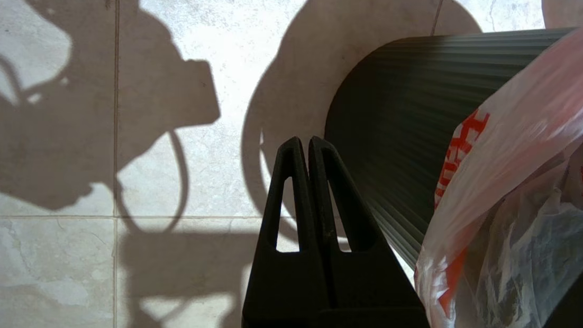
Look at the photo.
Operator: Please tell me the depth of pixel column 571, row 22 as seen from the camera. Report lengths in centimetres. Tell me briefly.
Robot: Pixel column 571, row 22 is at a depth of 42.9 cm.
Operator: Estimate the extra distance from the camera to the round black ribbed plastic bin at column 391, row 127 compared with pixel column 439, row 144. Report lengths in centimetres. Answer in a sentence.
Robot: Compared with pixel column 439, row 144, the round black ribbed plastic bin at column 391, row 127 is farther from the lens by 4.9 cm.
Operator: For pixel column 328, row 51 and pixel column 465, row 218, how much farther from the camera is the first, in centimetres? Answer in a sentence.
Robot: The extra depth of pixel column 328, row 51 over pixel column 465, row 218 is 19.8 cm.
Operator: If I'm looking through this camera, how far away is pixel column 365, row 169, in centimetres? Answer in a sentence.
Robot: The photo places pixel column 365, row 169 at a depth of 29.1 cm.
